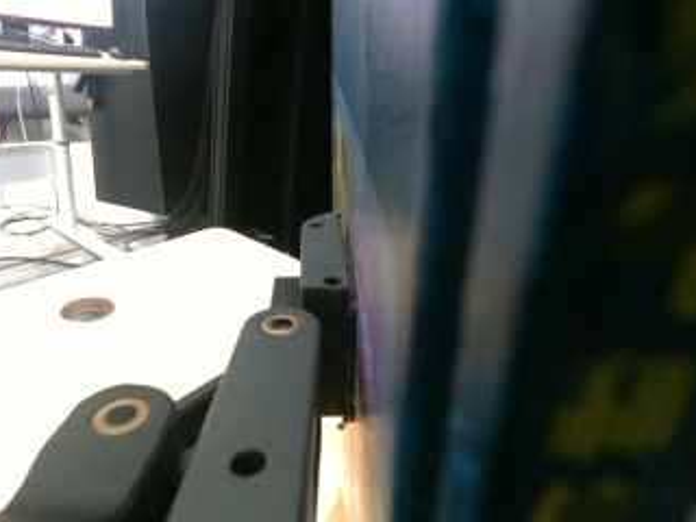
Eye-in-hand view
Does pixel 35,131 sit beyond the 4 ft mark from the camera?
Yep

If I'm looking through this camera, how far away is pixel 168,38?
Approx. 5.2 ft

Judging by depth only, is pixel 190,151 nearer to the viewer than pixel 316,35?
Nope

How far does the camera sit from pixel 64,38?
Approx. 5.5 ft

What's the depth of pixel 53,364 in this frame?
Approx. 1.2 ft

Q: distance between pixel 64,38 and pixel 53,364?
Approx. 5.8 ft

